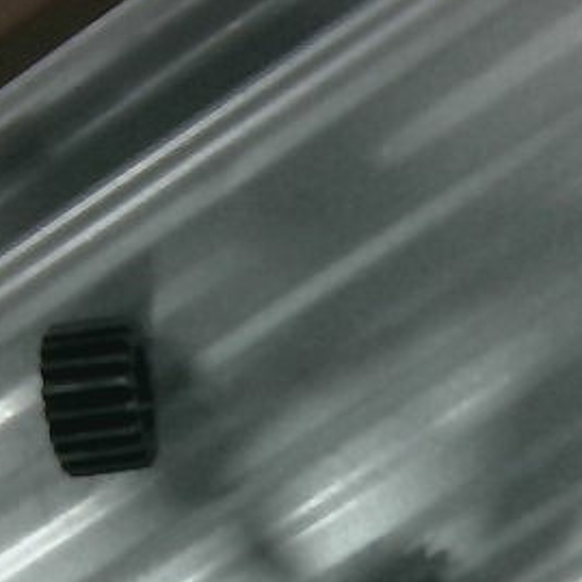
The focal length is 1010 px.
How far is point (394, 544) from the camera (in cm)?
16.0
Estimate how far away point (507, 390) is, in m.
0.155
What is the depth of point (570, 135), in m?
0.148
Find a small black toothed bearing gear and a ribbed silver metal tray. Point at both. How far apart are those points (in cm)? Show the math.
Small black toothed bearing gear: at (98, 388), depth ≈ 13.4 cm
Ribbed silver metal tray: at (554, 230), depth ≈ 15.0 cm
Difference in the image plane ≈ 6.9 cm
Depth difference = 15.0 - 13.4 = 1.6 cm
Total distance = sqrt(difference in the image plane^2 + depth difference^2) = sqrt(6.9^2 + 1.6^2) = 7.1 cm
